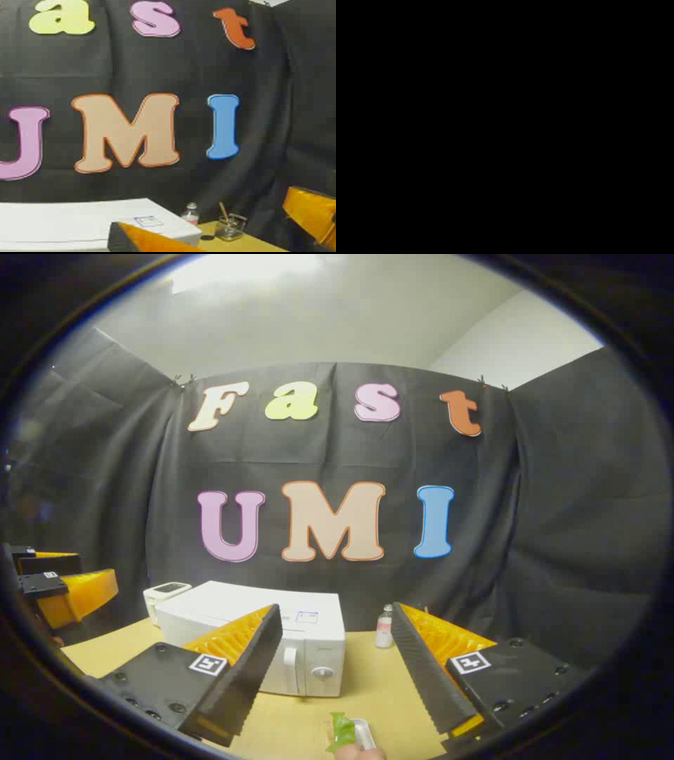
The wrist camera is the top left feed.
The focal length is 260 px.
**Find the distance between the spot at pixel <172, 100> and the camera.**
~87.4 cm

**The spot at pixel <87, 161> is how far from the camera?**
~73.4 cm

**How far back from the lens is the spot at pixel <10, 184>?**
~62.9 cm

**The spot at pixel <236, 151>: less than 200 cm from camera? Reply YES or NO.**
YES

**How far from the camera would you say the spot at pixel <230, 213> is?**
~86.0 cm

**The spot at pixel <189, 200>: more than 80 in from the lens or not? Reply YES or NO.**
NO

